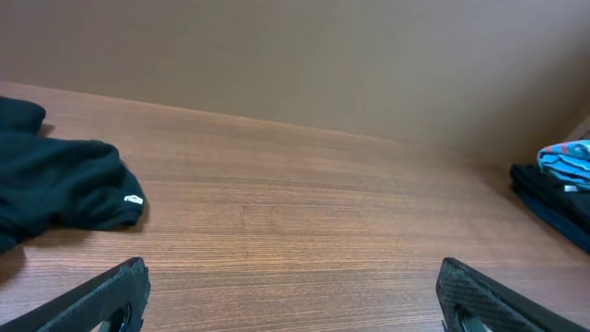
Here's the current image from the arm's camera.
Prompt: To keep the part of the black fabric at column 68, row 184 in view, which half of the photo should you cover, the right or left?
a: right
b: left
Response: a

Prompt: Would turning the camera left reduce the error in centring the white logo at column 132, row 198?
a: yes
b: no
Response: a

